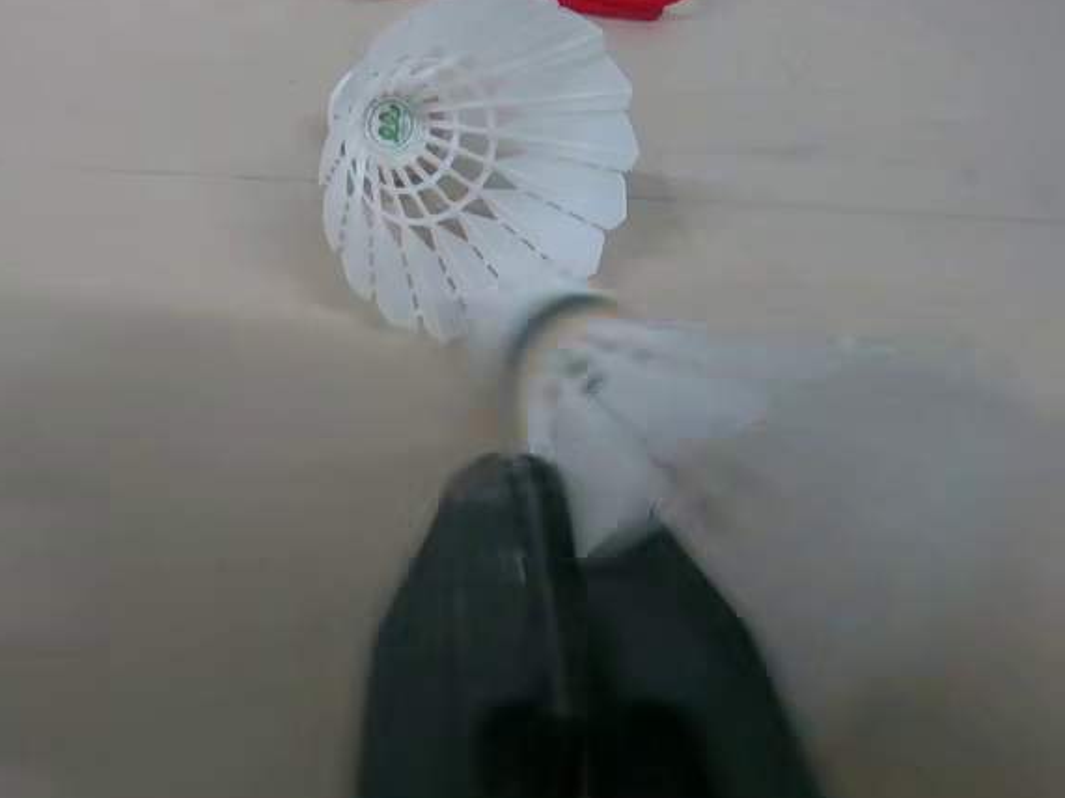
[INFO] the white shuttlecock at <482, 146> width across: 7 centimeters.
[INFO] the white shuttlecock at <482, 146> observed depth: 15 centimeters.
